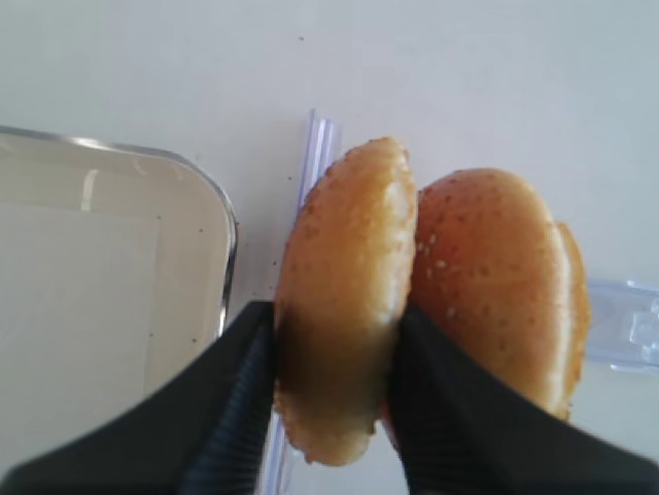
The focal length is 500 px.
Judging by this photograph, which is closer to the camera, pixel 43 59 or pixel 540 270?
pixel 540 270

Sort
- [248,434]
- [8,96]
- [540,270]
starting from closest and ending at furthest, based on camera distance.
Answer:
[248,434]
[540,270]
[8,96]

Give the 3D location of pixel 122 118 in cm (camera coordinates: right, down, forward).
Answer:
(-7.8, -4.2, 18.7)

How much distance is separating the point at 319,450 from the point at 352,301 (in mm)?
39

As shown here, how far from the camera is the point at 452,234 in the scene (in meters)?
0.127

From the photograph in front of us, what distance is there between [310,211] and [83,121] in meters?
0.115

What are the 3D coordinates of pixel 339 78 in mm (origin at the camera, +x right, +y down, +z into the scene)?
(3, -59, 194)

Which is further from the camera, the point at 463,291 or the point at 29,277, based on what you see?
the point at 29,277

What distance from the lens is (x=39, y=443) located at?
0.641 ft

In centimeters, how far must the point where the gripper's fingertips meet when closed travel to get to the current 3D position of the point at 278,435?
10.4

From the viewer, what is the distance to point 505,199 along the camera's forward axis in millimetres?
125

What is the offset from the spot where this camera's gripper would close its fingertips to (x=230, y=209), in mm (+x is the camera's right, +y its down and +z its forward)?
(-39, -33, 71)

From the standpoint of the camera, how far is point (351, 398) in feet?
0.356

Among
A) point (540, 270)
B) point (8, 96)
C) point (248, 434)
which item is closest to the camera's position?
point (248, 434)

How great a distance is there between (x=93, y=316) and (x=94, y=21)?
10.8 cm

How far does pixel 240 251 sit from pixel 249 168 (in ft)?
0.106

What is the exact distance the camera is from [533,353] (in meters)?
0.110

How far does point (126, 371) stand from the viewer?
0.196 meters

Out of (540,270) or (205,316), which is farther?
(205,316)

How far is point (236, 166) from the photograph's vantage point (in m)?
0.193

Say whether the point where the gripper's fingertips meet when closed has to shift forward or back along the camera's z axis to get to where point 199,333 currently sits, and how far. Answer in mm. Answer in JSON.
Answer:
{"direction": "forward", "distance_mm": 75}

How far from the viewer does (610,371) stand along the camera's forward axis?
0.213 m

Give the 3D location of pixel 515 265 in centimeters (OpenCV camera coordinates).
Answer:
(4.2, 0.8, 11.5)

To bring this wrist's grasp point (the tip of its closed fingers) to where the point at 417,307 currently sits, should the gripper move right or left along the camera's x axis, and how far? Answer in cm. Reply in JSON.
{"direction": "right", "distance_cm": 2.0}

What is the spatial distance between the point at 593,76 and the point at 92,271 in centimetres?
20.8

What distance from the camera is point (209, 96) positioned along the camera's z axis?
0.189 meters
